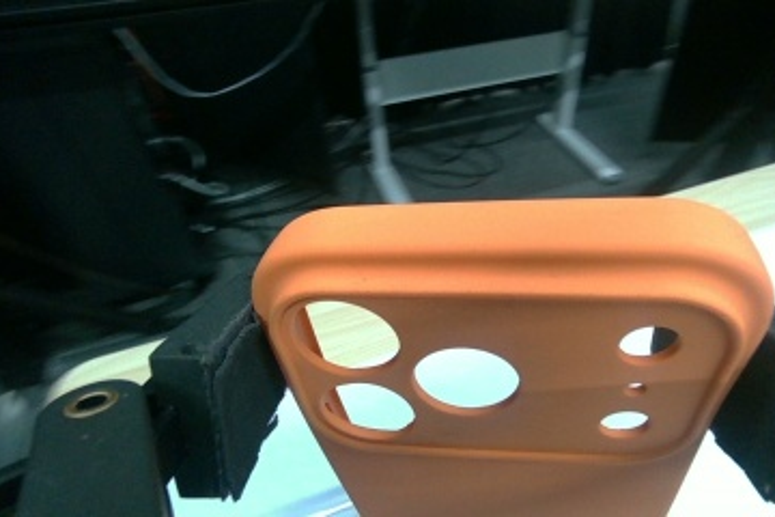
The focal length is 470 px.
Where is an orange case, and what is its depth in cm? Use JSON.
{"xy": [522, 278], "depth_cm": 5.9}
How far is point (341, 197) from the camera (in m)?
1.651
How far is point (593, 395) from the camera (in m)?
0.071
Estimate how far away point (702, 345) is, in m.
0.062
